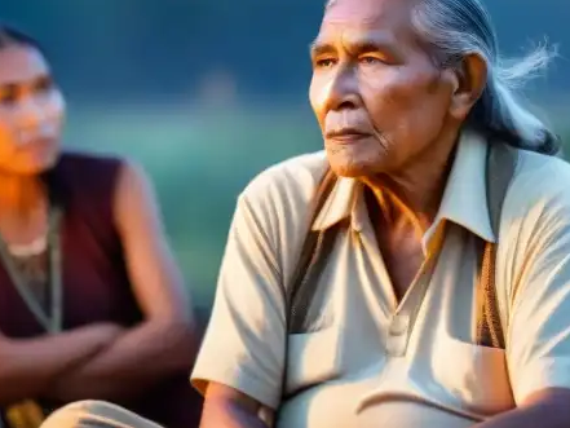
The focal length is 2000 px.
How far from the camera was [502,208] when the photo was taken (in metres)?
4.31

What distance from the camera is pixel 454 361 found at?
423 centimetres

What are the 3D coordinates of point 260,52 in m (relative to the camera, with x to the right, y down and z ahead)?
(-0.15, -1.02, 12.55)

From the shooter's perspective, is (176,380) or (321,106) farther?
(176,380)

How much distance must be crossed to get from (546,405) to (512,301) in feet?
0.97

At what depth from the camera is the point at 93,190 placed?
7100 millimetres

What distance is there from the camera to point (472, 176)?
14.3 ft

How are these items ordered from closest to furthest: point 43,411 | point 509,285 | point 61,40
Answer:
1. point 509,285
2. point 43,411
3. point 61,40

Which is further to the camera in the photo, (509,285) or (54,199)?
(54,199)

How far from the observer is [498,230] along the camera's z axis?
168 inches

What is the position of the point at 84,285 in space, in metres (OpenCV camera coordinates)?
(-0.71, 0.25, 7.02)

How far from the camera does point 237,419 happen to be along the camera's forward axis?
4.27 metres

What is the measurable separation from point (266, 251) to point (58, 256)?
269 cm

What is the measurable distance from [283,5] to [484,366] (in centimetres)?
858

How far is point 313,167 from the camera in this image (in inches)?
180

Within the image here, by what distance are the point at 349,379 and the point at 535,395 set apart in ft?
1.51

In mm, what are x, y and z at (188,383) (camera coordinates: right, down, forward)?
(-341, 596, 7022)

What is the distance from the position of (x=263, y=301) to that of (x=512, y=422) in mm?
703

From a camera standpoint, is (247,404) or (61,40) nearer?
(247,404)

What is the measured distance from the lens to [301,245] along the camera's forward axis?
14.7ft

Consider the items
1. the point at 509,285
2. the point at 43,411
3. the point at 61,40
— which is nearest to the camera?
the point at 509,285

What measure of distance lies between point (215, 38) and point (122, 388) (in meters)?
5.94

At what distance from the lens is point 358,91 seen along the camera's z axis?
4.28 meters
